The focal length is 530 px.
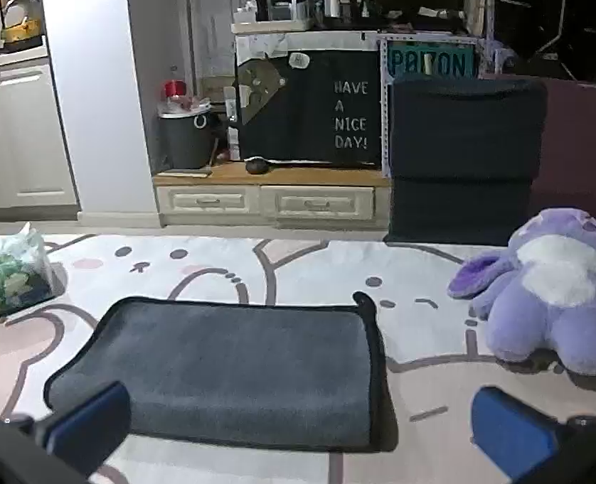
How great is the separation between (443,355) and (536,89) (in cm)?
90.0

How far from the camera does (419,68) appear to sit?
1941 millimetres

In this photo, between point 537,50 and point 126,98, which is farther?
point 126,98

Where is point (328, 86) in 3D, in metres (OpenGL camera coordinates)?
(0.126, 0.640, -2.110)

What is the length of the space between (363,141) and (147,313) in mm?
1759

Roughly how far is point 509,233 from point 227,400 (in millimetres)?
1074

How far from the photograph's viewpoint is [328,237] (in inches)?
89.50

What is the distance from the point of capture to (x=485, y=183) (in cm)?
125.3

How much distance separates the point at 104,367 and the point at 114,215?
2129 millimetres

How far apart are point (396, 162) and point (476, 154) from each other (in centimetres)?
19.7

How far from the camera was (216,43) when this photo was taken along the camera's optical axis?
96.84 inches

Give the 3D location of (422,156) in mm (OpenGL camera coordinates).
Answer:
(296, 207, -1229)

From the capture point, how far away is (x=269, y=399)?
0.43m

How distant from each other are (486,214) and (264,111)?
1218 mm

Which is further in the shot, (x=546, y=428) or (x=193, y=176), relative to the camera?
(x=193, y=176)

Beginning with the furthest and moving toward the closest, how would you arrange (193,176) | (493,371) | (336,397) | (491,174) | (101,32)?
(193,176)
(101,32)
(491,174)
(493,371)
(336,397)

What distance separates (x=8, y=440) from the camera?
78 mm

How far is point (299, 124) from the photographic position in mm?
2217

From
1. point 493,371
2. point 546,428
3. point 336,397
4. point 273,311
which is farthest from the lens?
point 273,311

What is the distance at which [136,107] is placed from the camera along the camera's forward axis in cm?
218.5

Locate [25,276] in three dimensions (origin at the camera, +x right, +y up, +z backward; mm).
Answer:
(-332, -39, -584)

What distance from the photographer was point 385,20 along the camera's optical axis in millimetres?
2106

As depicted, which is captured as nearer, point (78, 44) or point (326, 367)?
point (326, 367)
